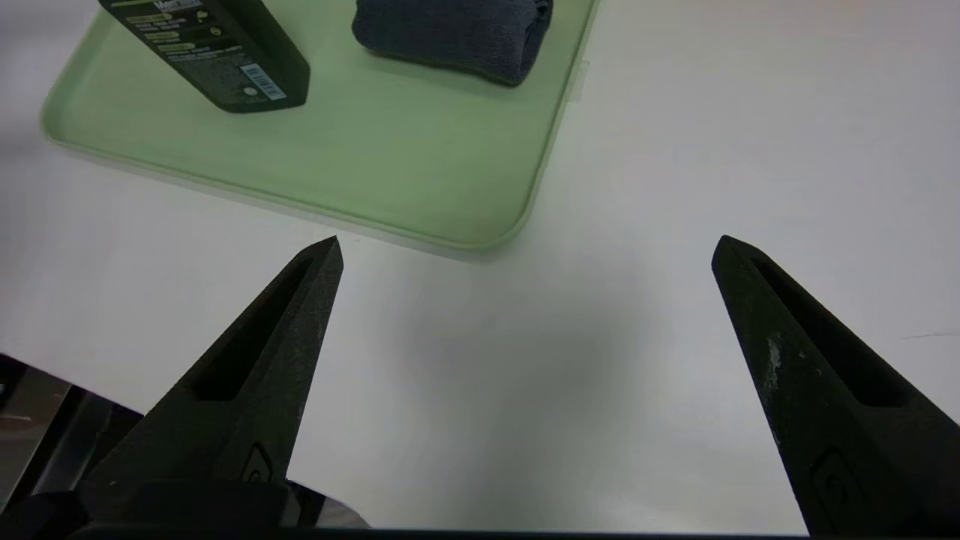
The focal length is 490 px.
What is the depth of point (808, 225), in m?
0.245
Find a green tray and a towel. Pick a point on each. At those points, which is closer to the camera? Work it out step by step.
Green tray: at (408, 154), depth: about 29.8 cm
Towel: at (478, 36), depth: about 26.7 cm
Comparison: 26.7 < 29.8
Closer to the camera: towel
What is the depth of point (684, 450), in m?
0.226
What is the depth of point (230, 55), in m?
0.279
